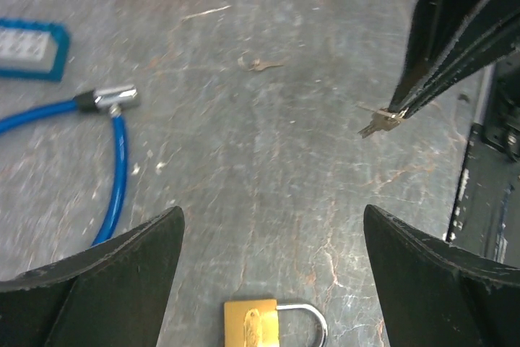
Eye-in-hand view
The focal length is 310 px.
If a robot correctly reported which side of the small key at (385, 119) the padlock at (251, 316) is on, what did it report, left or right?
Left
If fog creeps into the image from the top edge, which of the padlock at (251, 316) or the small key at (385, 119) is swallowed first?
The small key
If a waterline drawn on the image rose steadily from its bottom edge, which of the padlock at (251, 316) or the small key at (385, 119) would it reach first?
The padlock
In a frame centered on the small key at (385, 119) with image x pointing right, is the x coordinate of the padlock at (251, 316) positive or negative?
Negative
